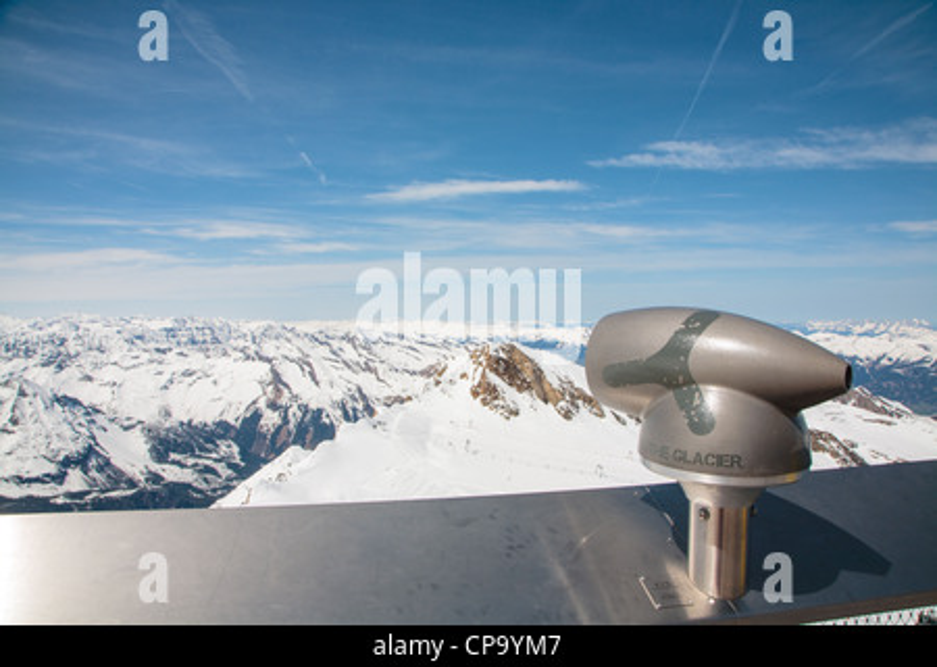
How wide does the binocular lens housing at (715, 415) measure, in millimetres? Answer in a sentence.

The true width of the binocular lens housing at (715, 415) is 356 millimetres.

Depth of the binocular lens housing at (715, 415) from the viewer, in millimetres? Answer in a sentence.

The z-distance from the camera to the binocular lens housing at (715, 415) is 734 millimetres.

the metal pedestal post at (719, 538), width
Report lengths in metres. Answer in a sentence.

To grasp the metal pedestal post at (719, 538), the gripper must open about 0.071 metres.

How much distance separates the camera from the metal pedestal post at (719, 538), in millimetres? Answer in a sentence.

The metal pedestal post at (719, 538) has a depth from the camera of 763 millimetres.

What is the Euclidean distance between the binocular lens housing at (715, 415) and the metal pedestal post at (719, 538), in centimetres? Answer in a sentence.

The distance of the binocular lens housing at (715, 415) from the metal pedestal post at (719, 538) is about 16.3 centimetres.

